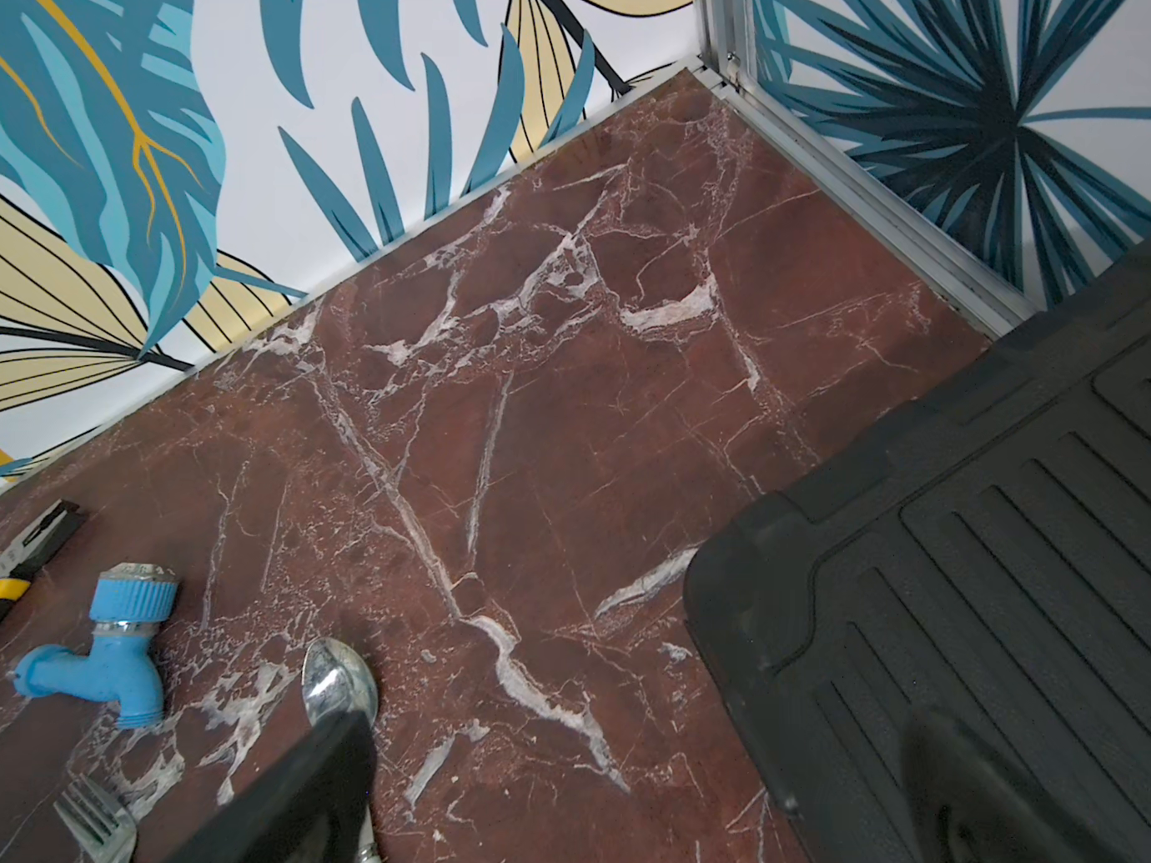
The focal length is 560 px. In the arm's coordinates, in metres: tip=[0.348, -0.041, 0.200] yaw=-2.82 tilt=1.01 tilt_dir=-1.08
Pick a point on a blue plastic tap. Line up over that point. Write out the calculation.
Blue plastic tap: at (114, 675)
Spot straight below the gripper: (738, 757)
Error right in the image ~ -0.343 m
Error up in the image ~ 0.033 m
Image right, in the arm's axes = (cos(yaw), sin(yaw)) = (cos(-2.82), sin(-2.82)) = (-0.949, -0.316)
Image up, in the arm's axes = (-sin(yaw), cos(yaw)) = (0.316, -0.949)
Move = error right * image right + error up * image up = -0.343 * (-0.949, -0.316) + 0.033 * (0.316, -0.949) = (0.336, 0.077) m
Goal = tip + move = (0.348, -0.041) + (0.336, 0.077) = (0.684, 0.036) m
Length of the move = sqrt(0.336**2 + 0.077**2) = 0.345 m
Lined up before the move (within 0.02 m)? 0.345 >= 0.02, so no
